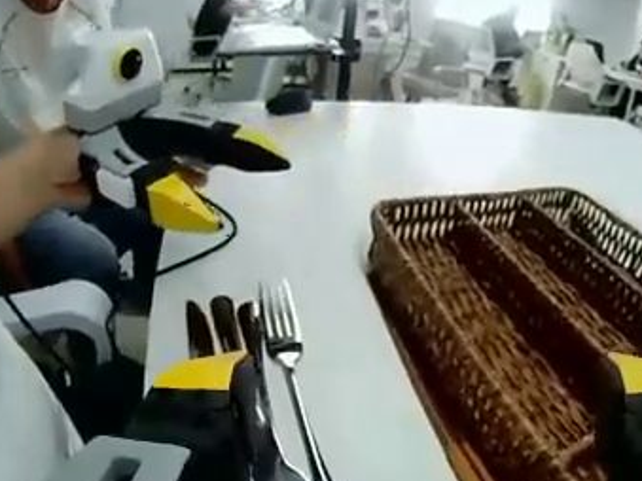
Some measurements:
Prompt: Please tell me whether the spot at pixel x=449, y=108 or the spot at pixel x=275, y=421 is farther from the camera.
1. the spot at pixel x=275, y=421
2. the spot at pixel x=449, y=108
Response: 2

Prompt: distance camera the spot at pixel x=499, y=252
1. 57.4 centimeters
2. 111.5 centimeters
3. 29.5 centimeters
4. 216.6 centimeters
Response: 3

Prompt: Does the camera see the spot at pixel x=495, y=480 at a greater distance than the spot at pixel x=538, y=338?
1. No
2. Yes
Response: 1

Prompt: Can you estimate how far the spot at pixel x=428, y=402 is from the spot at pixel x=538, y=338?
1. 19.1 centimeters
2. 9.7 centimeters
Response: 2

